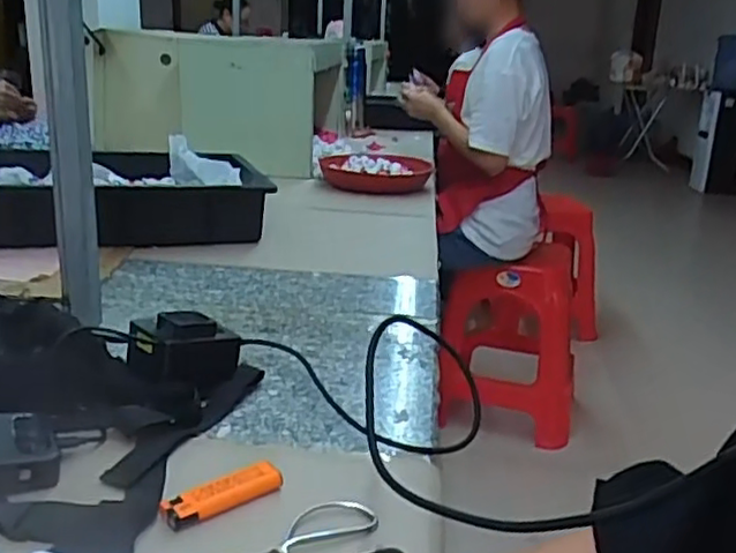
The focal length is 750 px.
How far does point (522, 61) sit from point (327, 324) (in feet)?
4.218

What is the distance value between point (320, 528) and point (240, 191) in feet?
2.367

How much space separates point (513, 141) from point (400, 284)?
0.984 m

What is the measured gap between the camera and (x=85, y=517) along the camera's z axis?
473 mm

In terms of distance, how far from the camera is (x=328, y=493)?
0.518 meters

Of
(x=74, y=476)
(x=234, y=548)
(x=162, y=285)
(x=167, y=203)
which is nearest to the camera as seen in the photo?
(x=234, y=548)

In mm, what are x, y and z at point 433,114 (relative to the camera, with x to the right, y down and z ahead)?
(177, -439, 2029)

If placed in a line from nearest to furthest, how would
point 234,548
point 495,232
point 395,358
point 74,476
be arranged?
1. point 234,548
2. point 74,476
3. point 395,358
4. point 495,232

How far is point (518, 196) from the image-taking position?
201.1cm

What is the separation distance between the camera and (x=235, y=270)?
1.031 metres

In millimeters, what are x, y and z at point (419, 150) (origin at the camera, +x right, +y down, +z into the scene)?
(172, -420, 2494)

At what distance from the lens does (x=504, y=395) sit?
2.135 meters

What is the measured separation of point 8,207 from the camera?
102.8 centimetres

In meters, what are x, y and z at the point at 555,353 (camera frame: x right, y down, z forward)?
(0.532, 0.219, 2.118)

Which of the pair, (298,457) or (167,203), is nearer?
(298,457)

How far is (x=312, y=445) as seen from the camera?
58.9cm

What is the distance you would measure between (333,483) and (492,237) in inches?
60.65

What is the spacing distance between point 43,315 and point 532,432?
5.561ft

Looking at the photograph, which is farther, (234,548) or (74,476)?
(74,476)

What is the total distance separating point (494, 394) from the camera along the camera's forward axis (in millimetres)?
2124

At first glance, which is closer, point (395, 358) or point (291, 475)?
point (291, 475)

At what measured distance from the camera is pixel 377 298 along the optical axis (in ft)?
3.131

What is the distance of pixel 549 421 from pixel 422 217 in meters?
0.965
